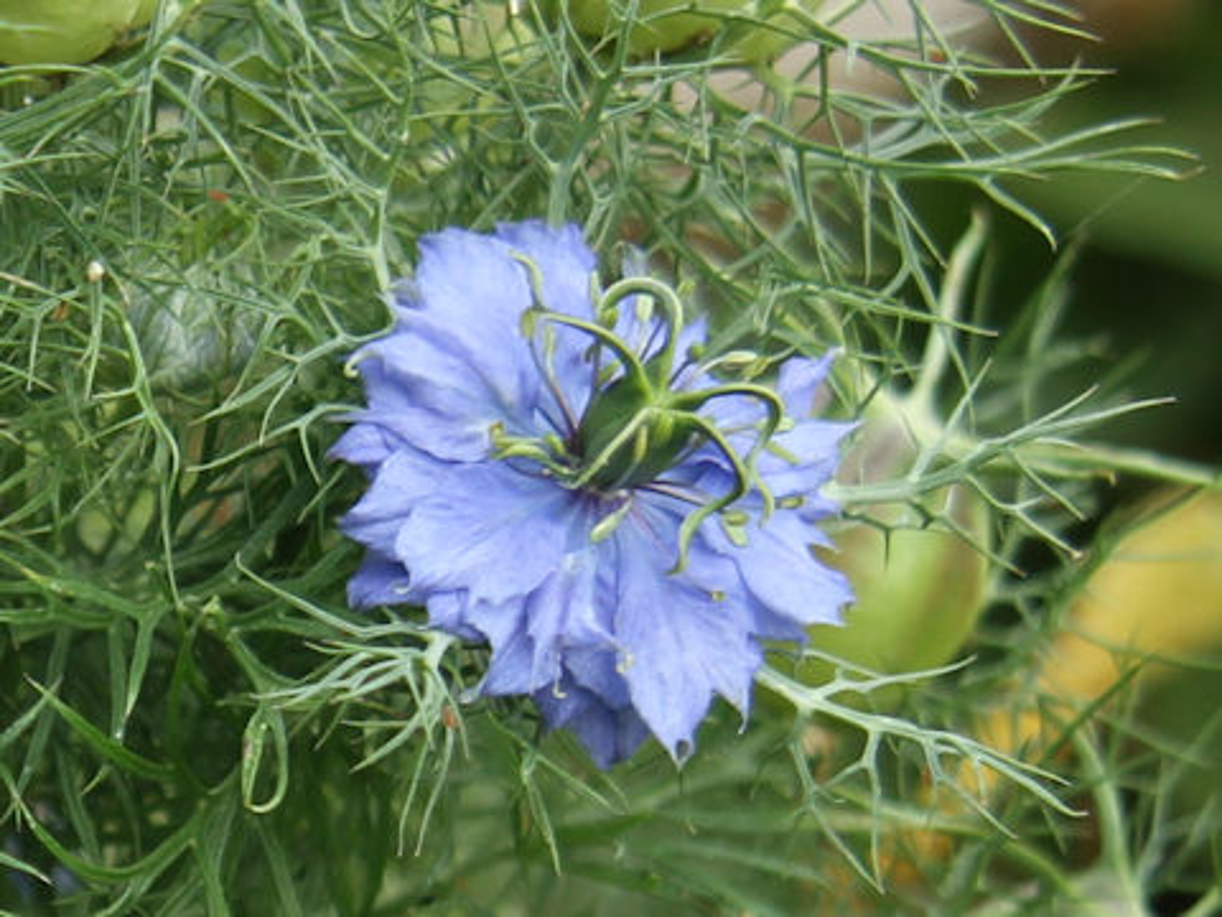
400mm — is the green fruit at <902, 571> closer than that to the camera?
Yes.
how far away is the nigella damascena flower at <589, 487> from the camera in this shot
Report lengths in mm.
222mm.
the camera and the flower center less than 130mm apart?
No.
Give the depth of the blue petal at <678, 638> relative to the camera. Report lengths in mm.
213mm.
